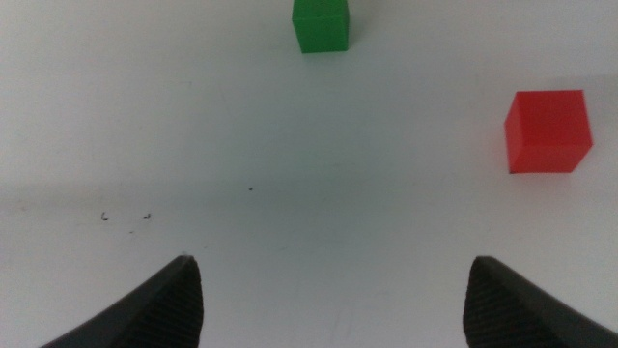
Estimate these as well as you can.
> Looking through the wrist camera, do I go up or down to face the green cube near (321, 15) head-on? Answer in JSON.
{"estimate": "up"}
